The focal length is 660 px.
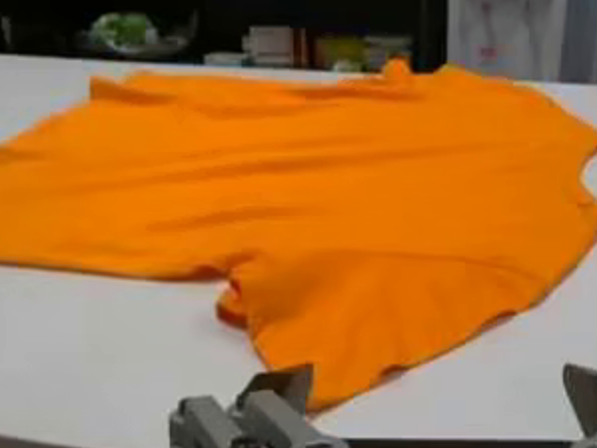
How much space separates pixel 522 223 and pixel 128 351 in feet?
0.883

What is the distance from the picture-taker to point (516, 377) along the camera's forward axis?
32.3cm

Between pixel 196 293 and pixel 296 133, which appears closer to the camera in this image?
pixel 196 293

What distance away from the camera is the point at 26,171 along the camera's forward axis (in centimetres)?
60.9

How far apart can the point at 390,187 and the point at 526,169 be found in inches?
4.67

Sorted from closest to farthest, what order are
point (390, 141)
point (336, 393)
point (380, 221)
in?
point (336, 393) → point (380, 221) → point (390, 141)

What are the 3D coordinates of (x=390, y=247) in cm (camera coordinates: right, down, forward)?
(6.3, 1.5, 44.1)

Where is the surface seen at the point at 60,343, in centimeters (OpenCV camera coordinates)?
(-12.7, 6.5, 38.7)

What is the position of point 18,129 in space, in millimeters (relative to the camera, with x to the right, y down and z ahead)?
(-273, -94, 711)

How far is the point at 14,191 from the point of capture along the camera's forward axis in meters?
0.571

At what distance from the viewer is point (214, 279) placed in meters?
0.432

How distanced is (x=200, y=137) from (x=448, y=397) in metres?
0.408

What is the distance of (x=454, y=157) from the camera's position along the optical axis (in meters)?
0.570

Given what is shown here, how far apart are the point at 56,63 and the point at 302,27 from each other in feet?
4.333

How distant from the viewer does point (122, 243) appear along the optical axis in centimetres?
47.8

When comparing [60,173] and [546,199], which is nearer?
[546,199]

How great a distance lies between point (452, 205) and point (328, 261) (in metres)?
0.122

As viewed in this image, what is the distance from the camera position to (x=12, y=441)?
327mm

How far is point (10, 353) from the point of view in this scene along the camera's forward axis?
38.4cm

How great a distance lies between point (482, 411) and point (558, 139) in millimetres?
355

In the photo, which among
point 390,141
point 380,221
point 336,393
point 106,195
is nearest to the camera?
point 336,393

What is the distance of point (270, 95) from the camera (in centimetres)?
72.7

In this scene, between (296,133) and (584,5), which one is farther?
(584,5)
